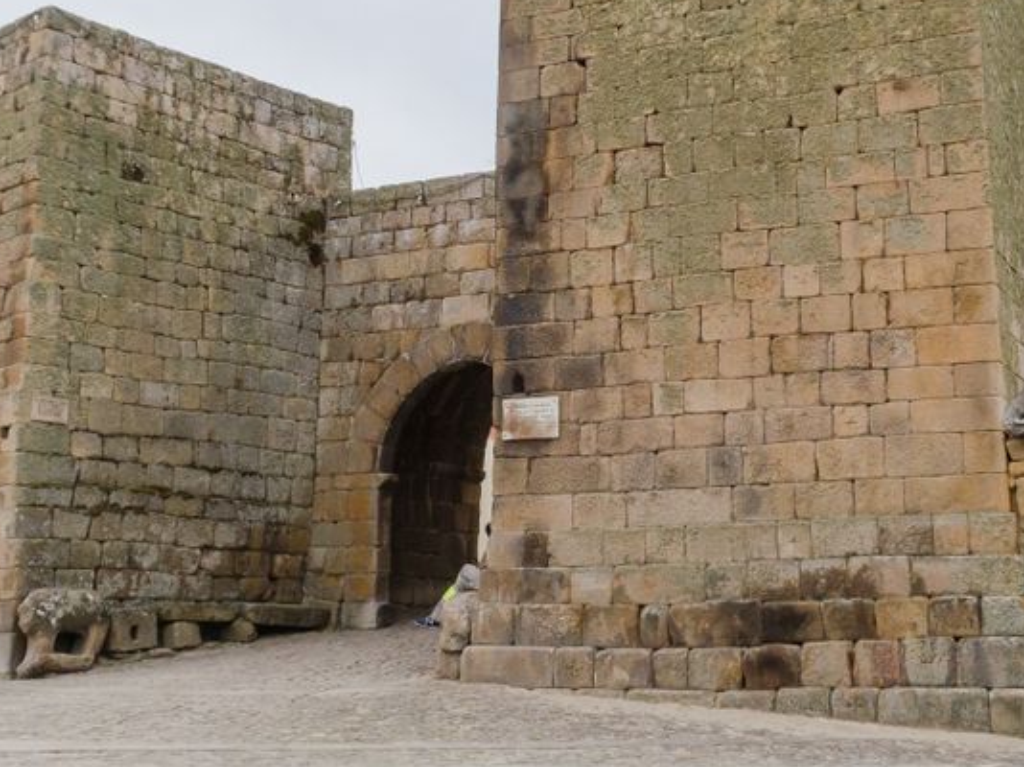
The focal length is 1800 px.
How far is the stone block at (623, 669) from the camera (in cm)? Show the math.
Endpoints: (594, 670), (653, 670)
Physical size ≈ 34.9 cm
Size in pixels = 653 - 594 = 59 px
Depth = focal length × physical size / size in pixels = 1800 × 34.9 / 59 = 1064.7 cm
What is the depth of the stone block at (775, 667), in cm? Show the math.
Endpoints: (742, 667), (800, 667)
Physical size ≈ 33.1 cm
Size in pixels = 800 - 742 = 58 px
Depth = focal length × physical size / size in pixels = 1800 × 33.1 / 58 = 1027.2 cm
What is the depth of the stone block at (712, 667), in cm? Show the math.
Endpoints: (688, 669), (742, 669)
Physical size ≈ 31.7 cm
Size in pixels = 742 - 688 = 54 px
Depth = focal length × physical size / size in pixels = 1800 × 31.7 / 54 = 1056.7 cm
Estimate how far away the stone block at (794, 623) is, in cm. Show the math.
Endpoints: (758, 622), (820, 622)
Physical size ≈ 35.5 cm
Size in pixels = 820 - 758 = 62 px
Depth = focal length × physical size / size in pixels = 1800 × 35.5 / 62 = 1030.6 cm
